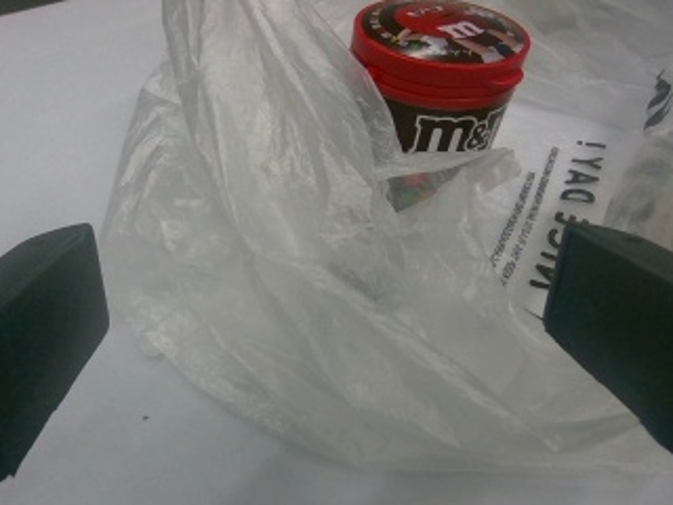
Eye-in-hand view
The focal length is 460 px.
Prompt: From the camera's viewpoint, is point (x=114, y=34) closer in than point (x=404, y=440)?
Response: no

Prompt: Give the depth of point (x=539, y=476) relative to the camera. Use inches.
Response: From the lens, point (x=539, y=476) is about 5.4 inches away.

Prompt: Is point (x=293, y=447) nearer the camera than point (x=154, y=232), or is it the reverse?
Response: In the depth comparison of point (x=293, y=447) and point (x=154, y=232), the closer one is point (x=293, y=447).

